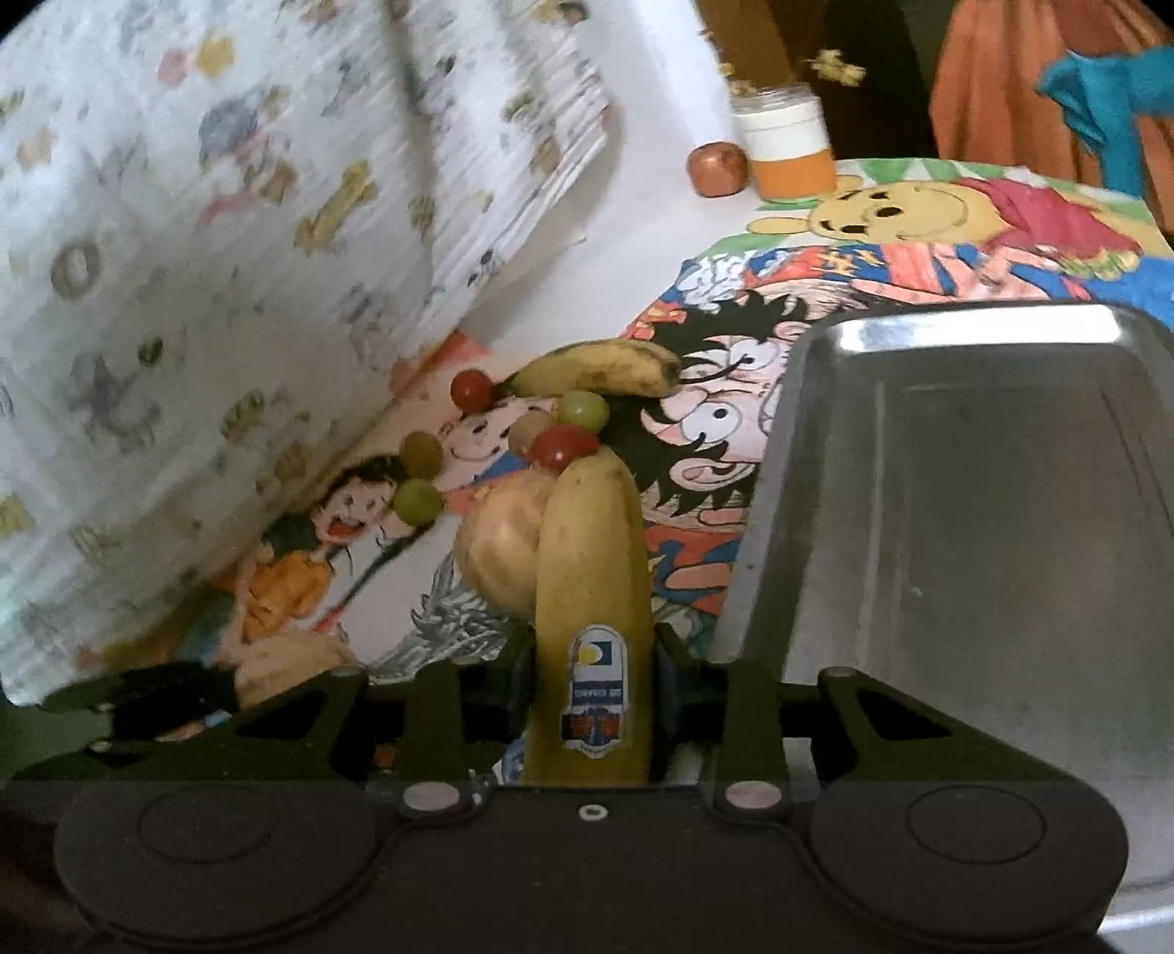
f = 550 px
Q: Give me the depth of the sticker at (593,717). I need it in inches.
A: Depth: 4.4 in.
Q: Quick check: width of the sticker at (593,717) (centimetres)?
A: About 1.3 cm.
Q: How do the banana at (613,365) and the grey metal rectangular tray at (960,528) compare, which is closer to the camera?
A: The grey metal rectangular tray, by the look of it.
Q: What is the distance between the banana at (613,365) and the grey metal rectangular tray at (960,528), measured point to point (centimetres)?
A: Estimated: 18.3 cm.
